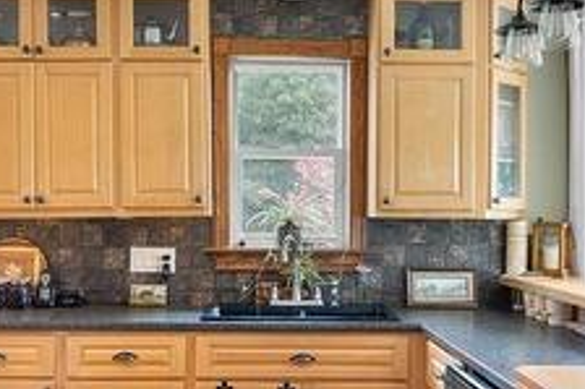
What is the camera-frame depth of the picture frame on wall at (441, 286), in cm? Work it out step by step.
Opposite edges: (406, 288), (476, 289)
Physical size across the view ≈ 33.5 cm
Size in the image = √((476 - 406)² + (289 - 288)²) = 70 px
Focal length ≈ 730 px
Distance from the camera = focal length · physical size / size in the image = 730 · 33.5 / 70 = 349.4 cm
